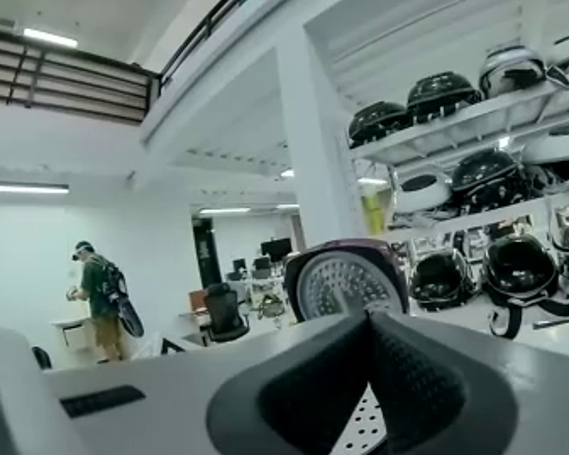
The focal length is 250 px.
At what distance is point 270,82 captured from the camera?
5.752 feet

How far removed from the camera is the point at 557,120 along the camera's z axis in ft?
2.583

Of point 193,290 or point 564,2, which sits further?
point 193,290

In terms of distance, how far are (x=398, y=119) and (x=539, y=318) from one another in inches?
41.58

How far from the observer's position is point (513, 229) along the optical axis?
10.550ft

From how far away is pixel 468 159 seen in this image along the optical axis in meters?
0.860

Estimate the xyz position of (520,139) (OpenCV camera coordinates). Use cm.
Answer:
(133.4, -48.9, 99.5)

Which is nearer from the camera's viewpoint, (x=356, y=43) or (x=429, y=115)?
(x=429, y=115)

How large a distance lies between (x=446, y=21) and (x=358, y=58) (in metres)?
0.801

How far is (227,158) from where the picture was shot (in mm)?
3876

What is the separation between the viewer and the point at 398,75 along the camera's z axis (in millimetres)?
2036

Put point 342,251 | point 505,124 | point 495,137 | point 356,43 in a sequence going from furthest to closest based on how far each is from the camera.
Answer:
point 356,43, point 495,137, point 505,124, point 342,251

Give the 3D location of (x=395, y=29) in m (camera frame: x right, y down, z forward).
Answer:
(0.747, -1.506, 1.454)

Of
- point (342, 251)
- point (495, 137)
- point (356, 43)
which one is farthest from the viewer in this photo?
point (356, 43)

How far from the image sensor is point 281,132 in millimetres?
3212

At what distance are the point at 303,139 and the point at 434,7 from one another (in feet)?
4.710

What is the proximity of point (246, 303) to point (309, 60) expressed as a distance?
21.360ft

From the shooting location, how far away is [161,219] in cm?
445.1

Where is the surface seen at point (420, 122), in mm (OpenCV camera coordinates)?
(538, -428, 876)

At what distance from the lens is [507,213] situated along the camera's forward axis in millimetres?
701

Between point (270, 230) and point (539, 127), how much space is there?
695.8cm

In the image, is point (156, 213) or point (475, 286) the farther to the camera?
point (156, 213)

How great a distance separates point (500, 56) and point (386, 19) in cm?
111.1
